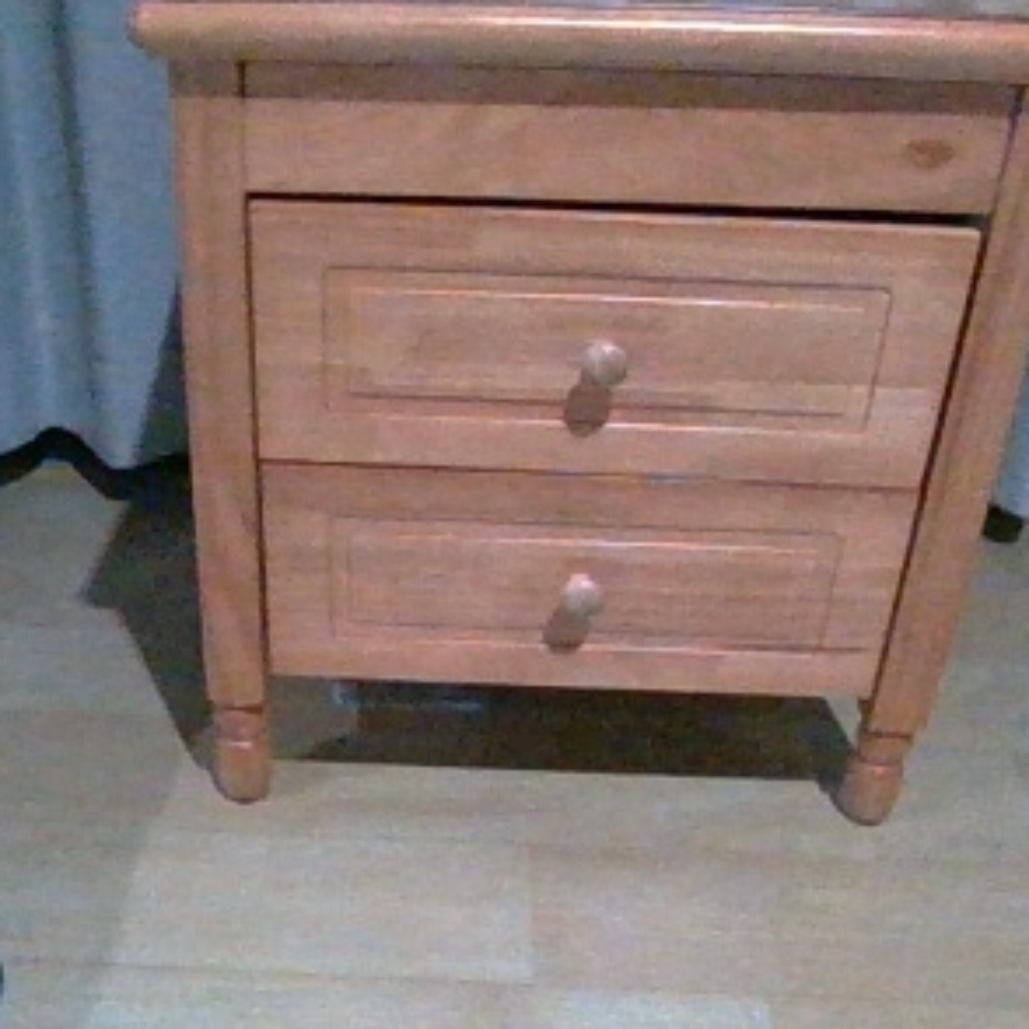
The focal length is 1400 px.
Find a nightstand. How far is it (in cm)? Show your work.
Position in the image: (617, 260)
Edge pixels: (186, 360), (1015, 388)
Size in pixels = sqrt((1015 - 186)^2 + (388 - 360)^2) = 829 px
Real size: about 42.7 cm
Depth = focal length * real size / size in pixels = 1400 * 42.7 / 829 = 72.1 cm
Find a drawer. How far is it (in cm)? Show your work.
Position in the image: (446, 337)
Edge pixels: (255, 329), (951, 357)
Size in pixels = sqrt((951 - 255)^2 + (357 - 329)^2) = 697 px
Real size: about 35.8 cm
Depth = focal length * real size / size in pixels = 1400 * 35.8 / 697 = 71.9 cm
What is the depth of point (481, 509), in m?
0.771
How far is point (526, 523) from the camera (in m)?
0.775
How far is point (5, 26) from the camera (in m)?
1.008
